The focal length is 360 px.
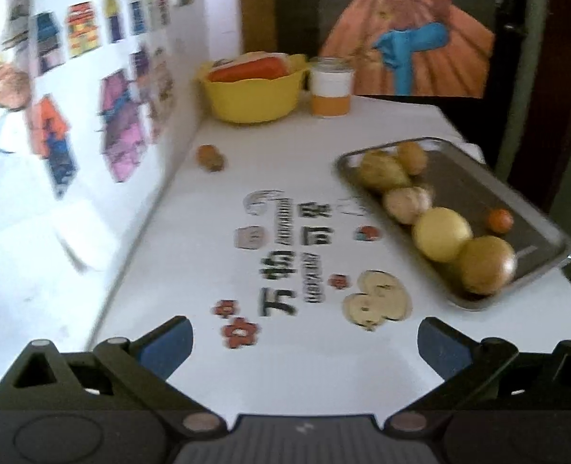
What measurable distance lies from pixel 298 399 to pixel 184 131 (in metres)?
0.447

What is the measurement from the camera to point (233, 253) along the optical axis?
36.4 centimetres

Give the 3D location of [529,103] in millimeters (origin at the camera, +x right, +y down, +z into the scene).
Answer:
(818, -441, 925)

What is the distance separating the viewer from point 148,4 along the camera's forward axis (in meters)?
0.354

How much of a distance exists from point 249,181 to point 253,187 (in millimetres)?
20

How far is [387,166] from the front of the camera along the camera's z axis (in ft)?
1.340

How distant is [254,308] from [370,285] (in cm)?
11.0

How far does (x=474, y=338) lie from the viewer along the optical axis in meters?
0.267

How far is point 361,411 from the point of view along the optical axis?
22.9 centimetres

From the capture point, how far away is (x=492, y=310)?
28.7 centimetres

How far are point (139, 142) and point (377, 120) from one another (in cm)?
44.1

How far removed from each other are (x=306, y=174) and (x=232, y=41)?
0.411 metres

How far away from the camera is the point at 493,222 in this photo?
0.356 metres

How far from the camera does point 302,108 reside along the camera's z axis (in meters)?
0.673

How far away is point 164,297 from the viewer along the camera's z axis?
32.0cm

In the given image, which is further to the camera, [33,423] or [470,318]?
[470,318]

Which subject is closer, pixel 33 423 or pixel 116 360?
pixel 33 423

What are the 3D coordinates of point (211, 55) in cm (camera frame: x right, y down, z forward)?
(-16.5, -38.4, 69.3)

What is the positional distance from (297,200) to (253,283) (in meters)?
0.143

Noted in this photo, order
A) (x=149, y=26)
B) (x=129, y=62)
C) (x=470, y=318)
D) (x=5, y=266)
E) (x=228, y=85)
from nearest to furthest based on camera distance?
(x=5, y=266), (x=470, y=318), (x=129, y=62), (x=149, y=26), (x=228, y=85)

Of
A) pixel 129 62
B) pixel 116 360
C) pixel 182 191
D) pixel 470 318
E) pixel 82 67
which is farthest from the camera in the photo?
pixel 182 191

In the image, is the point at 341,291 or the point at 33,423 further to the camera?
the point at 341,291

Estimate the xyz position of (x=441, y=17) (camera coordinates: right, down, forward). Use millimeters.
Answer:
(458, -647, 842)
